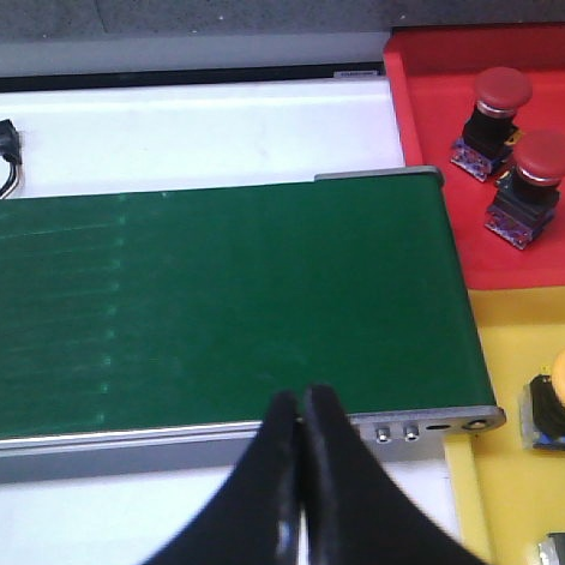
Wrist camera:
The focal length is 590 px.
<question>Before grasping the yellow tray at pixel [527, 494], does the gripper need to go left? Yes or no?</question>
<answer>no</answer>
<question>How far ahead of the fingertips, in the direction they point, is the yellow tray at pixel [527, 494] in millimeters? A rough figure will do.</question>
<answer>165</answer>
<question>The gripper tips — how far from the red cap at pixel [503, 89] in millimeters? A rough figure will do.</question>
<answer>338</answer>
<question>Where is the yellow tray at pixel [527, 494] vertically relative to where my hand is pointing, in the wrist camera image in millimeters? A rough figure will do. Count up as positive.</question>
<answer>-156</answer>
